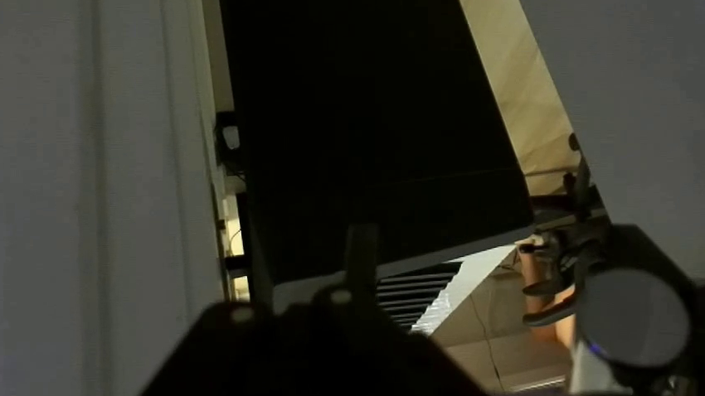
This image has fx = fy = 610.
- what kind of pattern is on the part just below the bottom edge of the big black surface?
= It has a row of dark parallel slats or stripes next to a white edge.
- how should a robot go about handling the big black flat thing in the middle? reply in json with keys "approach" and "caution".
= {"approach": "move in slowly and make contact along an edge rather than the flat face", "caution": "avoid pressing on or scraping the flat face, and watch for the equipment close to its right side"}
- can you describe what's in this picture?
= A dim, tilted indoor view shows a big black flat panel between pale grey surfaces, with dark gripper parts in the foreground and some dark equipment on the right.
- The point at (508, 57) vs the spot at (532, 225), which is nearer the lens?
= spot at (532, 225)
